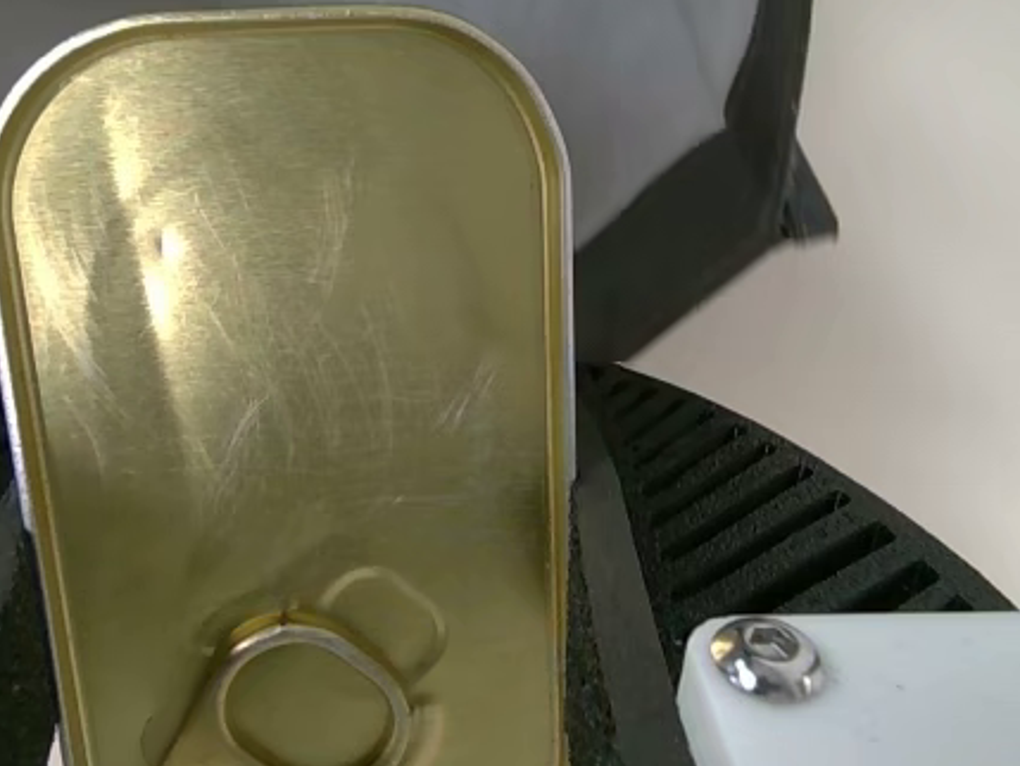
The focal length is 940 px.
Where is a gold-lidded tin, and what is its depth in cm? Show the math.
Pixel: (279, 250)
Opposite edges: (17, 457), (568, 448)
Size in pixels = √((568 − 17)² + (457 − 448)²) = 551 px
Actual size ≈ 5.3 cm
Depth = focal length × actual size / size in pixels = 940 × 5.3 / 551 = 9.0 cm
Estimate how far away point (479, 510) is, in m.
0.093
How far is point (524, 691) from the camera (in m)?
0.096
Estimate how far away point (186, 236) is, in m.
0.087
